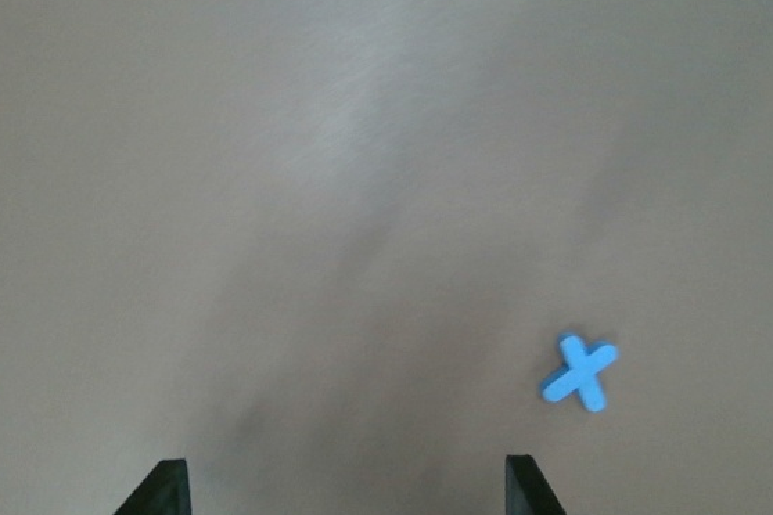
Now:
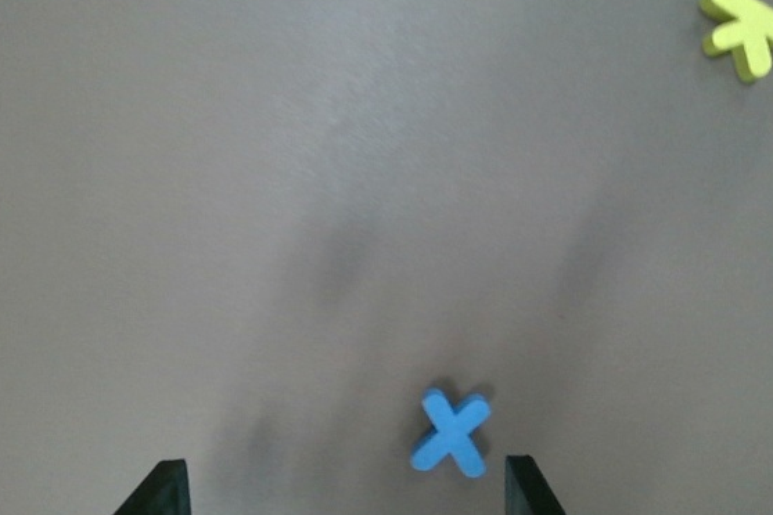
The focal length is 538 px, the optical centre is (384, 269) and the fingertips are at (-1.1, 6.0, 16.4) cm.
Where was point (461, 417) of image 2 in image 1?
[591, 358]
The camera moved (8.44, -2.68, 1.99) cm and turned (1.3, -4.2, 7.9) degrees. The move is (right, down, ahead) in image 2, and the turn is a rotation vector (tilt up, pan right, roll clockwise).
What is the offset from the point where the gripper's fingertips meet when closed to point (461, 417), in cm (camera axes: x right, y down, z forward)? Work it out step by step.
In image 1: (591, 358)
Lens distortion: small
With the camera's turn undone = (591, 358) rotated by (-1.3, 4.2, -7.9) degrees = (650, 340)
Parallax in x = 650 - 461 = 189 px
Pixels from centre = 650 - 384 = 266 px
Depth = (focal length × move right - pixels from centre × move ahead) / parallax = (538 × 8.44 - 266 × 1.99) / 189 = (4540.72 - 529.34) / 189 = 4011.38 / 189 = 21.2 cm
Right of the camera = (x - centre x) × depth / focal length = (461 - 384) × 21.2 / 538 = 3.0 cm
Down from the camera = (y - centre y) × depth / focal length = (417 - 269) × 21.2 / 538 = 5.8 cm
Offset = (right, down, depth) - fingertips = (3.0, 5.8, 21.2) - (-1.1, 6.0, 16.4) = (4.1, -0.2, 4.8) cm
Between the fingers? no
